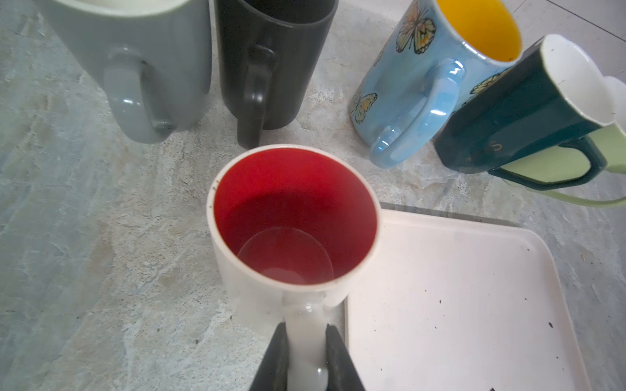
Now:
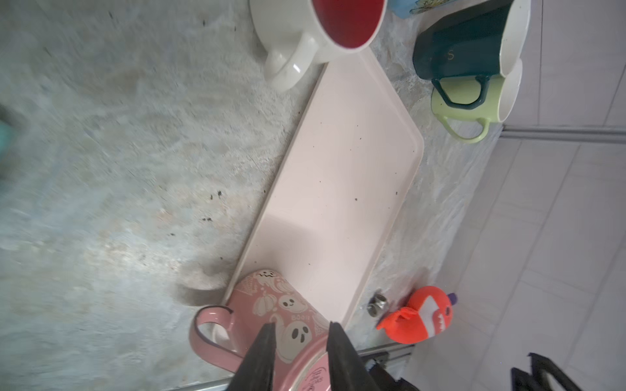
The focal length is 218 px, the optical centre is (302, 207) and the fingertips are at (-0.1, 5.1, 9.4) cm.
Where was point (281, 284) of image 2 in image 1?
out of view
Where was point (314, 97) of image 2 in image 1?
[349, 320]
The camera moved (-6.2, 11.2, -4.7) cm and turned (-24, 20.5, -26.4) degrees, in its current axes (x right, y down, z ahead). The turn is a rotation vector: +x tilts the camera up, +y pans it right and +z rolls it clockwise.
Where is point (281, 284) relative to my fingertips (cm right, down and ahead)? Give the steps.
Match in image 1: out of view, so can't triangulate
Depth by eye ≈ 24.8 cm
Right of the camera ≈ -2.4 cm
Down from the camera ≈ 8.1 cm
From the fingertips = (right, down, depth) - fingertips = (-2.4, 8.1, 24.8) - (-0.1, 5.1, 9.4) = (-2.3, 3.0, 15.4) cm
Between the fingers? no
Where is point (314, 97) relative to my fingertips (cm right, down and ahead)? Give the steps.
Match in image 1: (349, 320)
Lens distortion: small, but non-square pixels can throw off triangulation
Depth by eye ≈ 24.0 cm
Right of the camera ≈ 1.2 cm
Down from the camera ≈ -11.3 cm
From the fingertips = (right, down, depth) - fingertips = (1.2, -11.3, 24.0) - (-0.1, 5.1, 9.4) = (1.3, -16.4, 14.6) cm
Between the fingers? no
